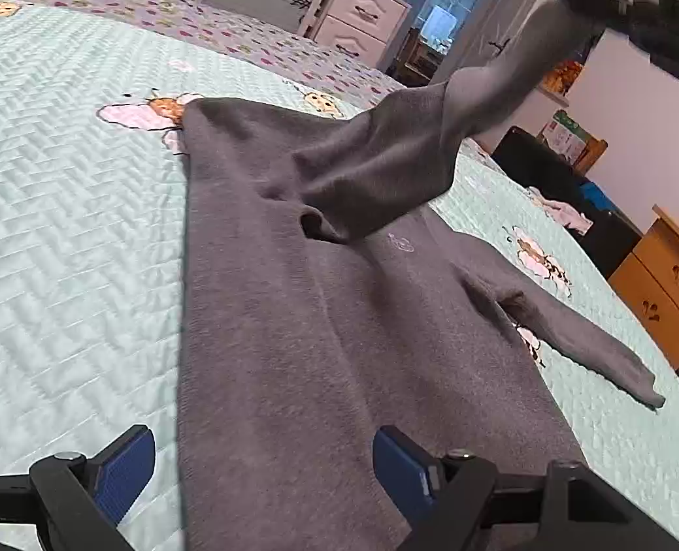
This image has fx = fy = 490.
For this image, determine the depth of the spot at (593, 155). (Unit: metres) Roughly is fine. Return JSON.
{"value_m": 2.19}
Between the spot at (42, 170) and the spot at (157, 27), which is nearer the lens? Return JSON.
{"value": "spot at (42, 170)"}
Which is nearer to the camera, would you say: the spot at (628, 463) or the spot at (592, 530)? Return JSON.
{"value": "spot at (592, 530)"}
